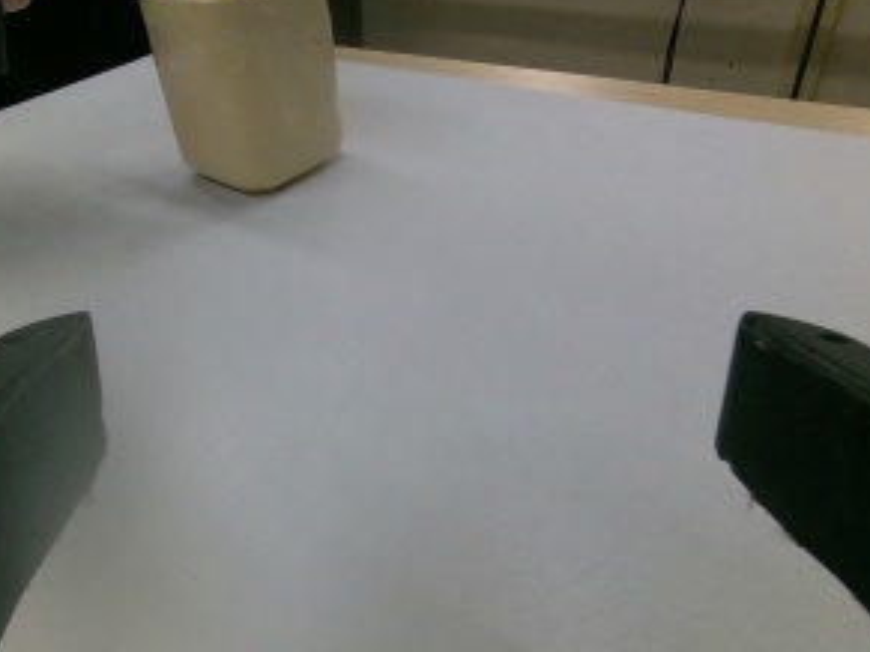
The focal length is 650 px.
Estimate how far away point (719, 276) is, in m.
0.269
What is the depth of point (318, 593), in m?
0.177
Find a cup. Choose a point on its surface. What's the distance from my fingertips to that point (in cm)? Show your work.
Where the fingertips would meet: pixel (403, 329), depth ≈ 11.2 cm
Cup: pixel (240, 43), depth ≈ 32.4 cm
Forward = object depth - fingertip depth = 32.4 - 11.2 = 21.2 cm
Right of the fingertips ≈ -6.4 cm
Down from the fingertips ≈ -13.1 cm
Distance = sqrt(forward^2 + right^2 + down^2) = sqrt(21.2^2 + (-6.4)^2 + (-13.1)^2) = 25.7 cm
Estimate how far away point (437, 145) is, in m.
0.409
